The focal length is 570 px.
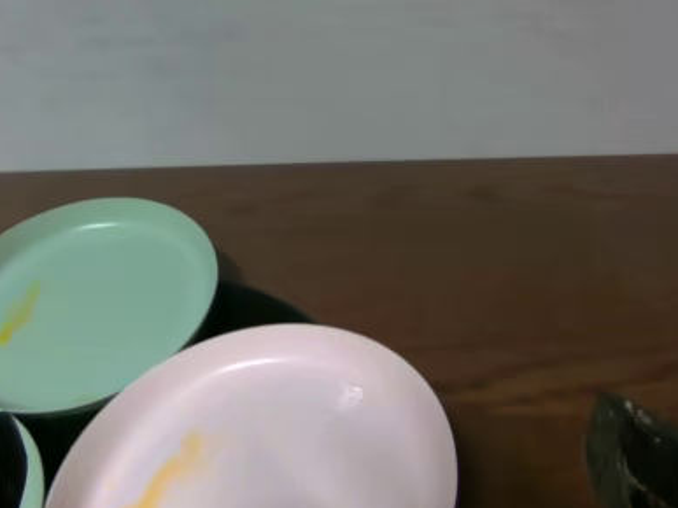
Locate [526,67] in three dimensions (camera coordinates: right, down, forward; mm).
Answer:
(174, -176, 546)

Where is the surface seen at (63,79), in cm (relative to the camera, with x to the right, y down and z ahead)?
(-28.6, -18.2, 56.3)

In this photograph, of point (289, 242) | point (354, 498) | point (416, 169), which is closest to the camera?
point (354, 498)

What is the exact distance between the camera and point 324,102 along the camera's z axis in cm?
56.9

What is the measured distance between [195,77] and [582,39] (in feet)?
1.202

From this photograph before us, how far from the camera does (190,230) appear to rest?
1.287ft

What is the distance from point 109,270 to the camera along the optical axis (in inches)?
15.35

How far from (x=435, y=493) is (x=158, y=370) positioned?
15.4 cm

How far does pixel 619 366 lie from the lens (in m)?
0.344

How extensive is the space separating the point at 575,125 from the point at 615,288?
229mm

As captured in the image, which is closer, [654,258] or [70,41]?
[654,258]

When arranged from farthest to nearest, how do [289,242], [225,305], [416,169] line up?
1. [416,169]
2. [289,242]
3. [225,305]

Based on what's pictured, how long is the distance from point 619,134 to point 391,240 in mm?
276

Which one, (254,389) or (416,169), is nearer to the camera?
(254,389)

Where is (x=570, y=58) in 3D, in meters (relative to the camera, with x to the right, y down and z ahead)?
(0.212, -0.181, 0.541)

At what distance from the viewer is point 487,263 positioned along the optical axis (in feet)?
1.435

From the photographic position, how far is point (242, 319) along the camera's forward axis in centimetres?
36.8

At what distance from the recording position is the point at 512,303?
1.299 feet

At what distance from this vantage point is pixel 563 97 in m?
0.560

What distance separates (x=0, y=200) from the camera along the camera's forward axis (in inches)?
22.27

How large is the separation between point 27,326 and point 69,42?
328mm

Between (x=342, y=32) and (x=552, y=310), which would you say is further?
(x=342, y=32)

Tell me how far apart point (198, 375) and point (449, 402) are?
0.459 feet
